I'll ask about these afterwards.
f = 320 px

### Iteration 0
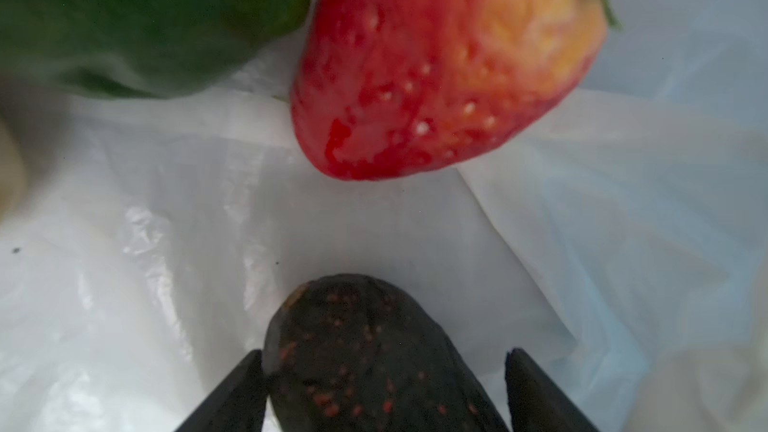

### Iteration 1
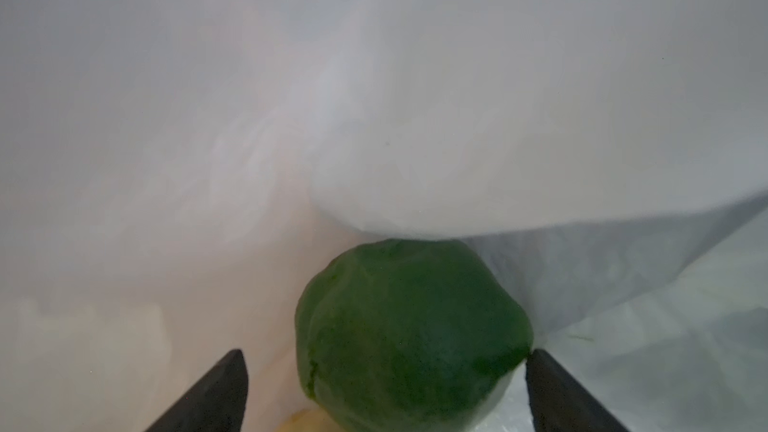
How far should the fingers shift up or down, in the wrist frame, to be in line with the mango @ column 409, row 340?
up by 1.2 centimetres

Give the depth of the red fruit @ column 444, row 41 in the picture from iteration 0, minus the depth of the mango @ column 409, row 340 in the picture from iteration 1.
-3.5 centimetres

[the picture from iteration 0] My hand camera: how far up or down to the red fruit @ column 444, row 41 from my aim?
up by 8.3 centimetres

